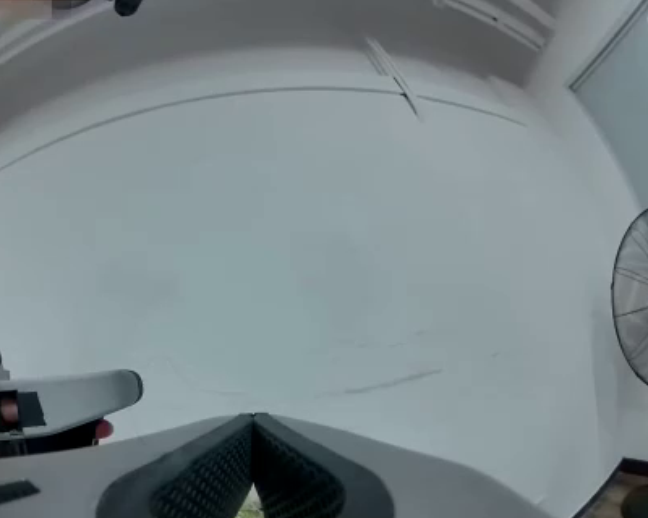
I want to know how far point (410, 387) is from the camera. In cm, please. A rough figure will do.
63
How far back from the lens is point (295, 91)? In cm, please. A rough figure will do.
94
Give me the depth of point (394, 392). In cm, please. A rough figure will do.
61
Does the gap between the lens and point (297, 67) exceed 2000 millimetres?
nope
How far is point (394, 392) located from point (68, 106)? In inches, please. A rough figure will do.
73
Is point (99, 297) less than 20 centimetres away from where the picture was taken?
nope
